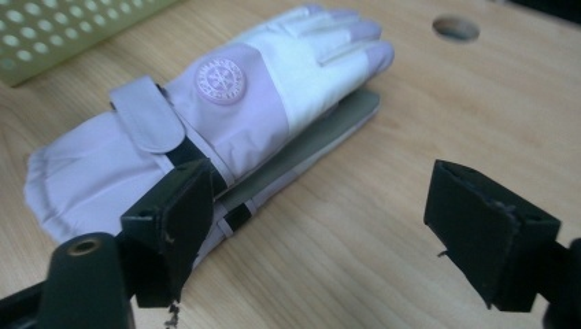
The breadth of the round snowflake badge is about 1.1 inches.
